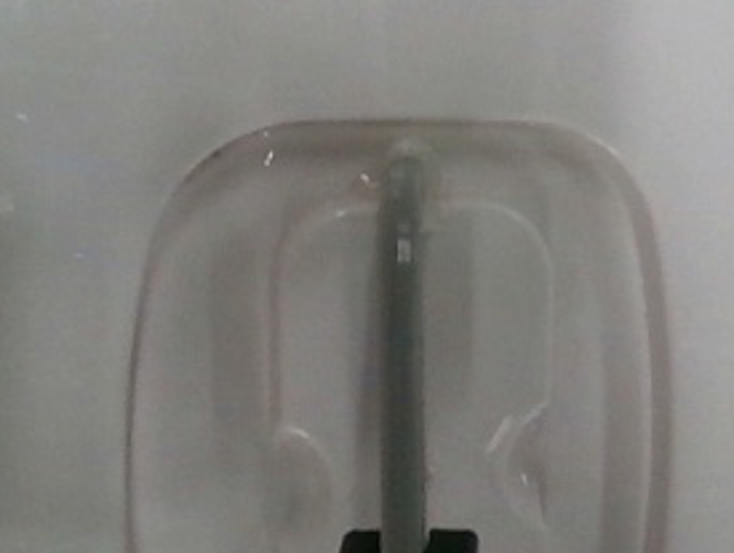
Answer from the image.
Distance of the spot at (x=284, y=148) from the lens? Answer: 7.0 inches
Distance of the spot at (x=503, y=450) from the lens? Answer: 7.4 inches
Distance of the spot at (x=455, y=498) from the lens? Answer: 7.4 inches
